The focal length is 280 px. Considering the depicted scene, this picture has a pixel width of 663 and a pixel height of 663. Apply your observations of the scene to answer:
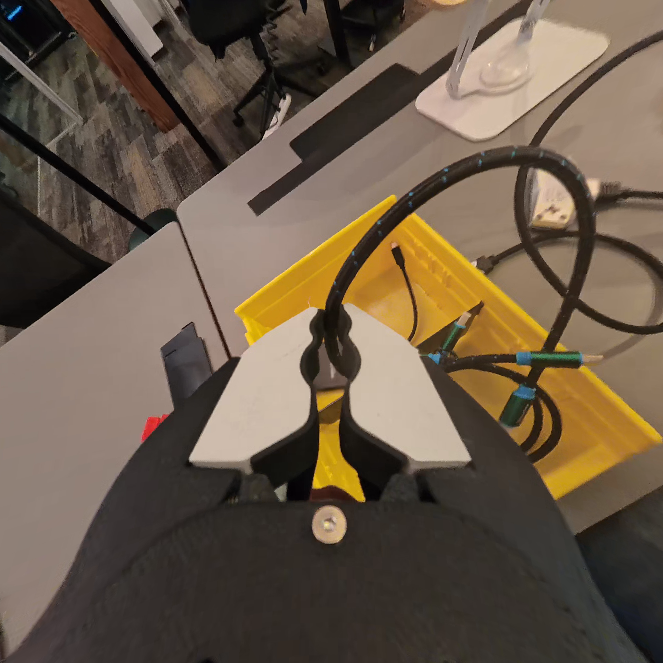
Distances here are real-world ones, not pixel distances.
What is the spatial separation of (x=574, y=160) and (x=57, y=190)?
11.881 ft

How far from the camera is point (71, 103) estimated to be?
10.435ft

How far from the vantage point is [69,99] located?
3267 millimetres

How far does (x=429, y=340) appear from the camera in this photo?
0.268 m

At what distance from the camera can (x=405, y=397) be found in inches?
3.10

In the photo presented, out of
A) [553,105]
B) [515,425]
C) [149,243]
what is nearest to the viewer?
[515,425]

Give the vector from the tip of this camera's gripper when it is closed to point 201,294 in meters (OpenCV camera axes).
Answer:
(-0.230, -0.055, 0.348)

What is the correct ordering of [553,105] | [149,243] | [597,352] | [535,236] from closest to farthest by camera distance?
[597,352] → [535,236] → [553,105] → [149,243]

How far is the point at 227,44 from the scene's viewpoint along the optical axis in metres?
1.444

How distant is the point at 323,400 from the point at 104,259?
2206mm

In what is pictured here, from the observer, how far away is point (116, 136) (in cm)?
248.6

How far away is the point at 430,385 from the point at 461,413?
0.012m

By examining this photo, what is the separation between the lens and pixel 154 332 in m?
0.495

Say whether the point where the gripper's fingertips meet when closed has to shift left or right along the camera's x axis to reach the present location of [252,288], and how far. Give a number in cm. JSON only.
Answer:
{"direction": "left", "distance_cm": 12.9}

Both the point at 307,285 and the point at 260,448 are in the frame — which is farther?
the point at 307,285

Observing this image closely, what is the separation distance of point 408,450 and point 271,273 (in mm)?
419

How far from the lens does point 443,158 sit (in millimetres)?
419

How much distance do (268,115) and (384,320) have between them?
184.1cm

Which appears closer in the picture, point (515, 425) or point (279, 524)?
point (279, 524)

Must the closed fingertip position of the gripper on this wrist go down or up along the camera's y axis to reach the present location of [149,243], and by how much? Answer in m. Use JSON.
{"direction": "up", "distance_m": 0.176}

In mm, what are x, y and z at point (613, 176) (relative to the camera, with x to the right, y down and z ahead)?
(334, -183, 330)

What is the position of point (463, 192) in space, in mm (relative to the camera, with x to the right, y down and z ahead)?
(183, -194, 387)

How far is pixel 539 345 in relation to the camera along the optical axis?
21.3 centimetres

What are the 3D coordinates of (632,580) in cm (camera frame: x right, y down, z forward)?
(26.2, 21.7, 24.2)

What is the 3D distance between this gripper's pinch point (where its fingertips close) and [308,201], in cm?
39.9

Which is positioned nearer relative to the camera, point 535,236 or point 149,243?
point 535,236

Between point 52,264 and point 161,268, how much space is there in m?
0.450
